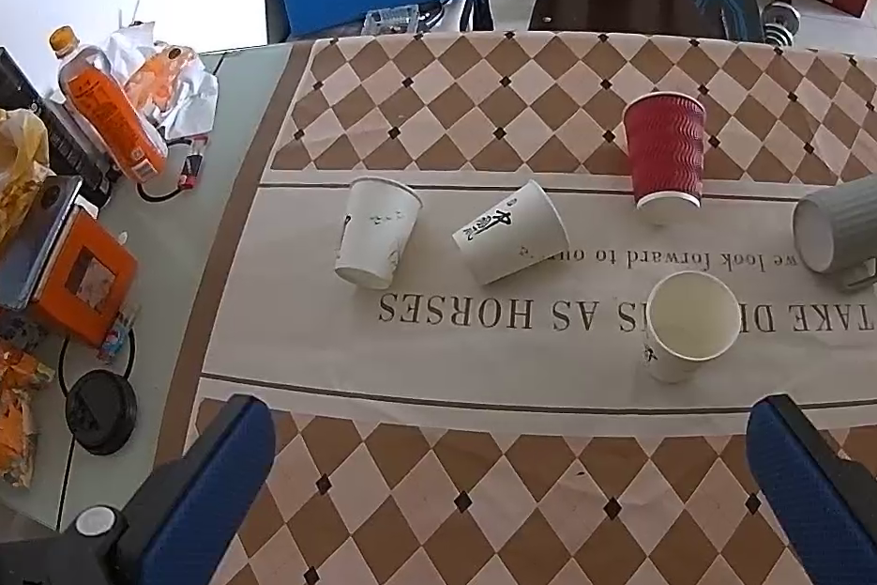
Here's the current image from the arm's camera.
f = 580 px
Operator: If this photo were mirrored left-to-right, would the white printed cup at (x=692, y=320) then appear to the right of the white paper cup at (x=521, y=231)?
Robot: No
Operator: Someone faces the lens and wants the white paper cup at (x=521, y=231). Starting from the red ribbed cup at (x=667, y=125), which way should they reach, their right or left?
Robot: Right
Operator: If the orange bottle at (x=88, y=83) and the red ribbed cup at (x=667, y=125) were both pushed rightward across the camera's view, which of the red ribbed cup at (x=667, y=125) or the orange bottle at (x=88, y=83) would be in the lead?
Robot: The red ribbed cup
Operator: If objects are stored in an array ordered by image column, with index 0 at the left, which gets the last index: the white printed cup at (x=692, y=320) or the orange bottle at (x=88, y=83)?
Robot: The white printed cup
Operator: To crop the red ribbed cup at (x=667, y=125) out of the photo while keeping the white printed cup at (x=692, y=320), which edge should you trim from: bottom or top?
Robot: Top
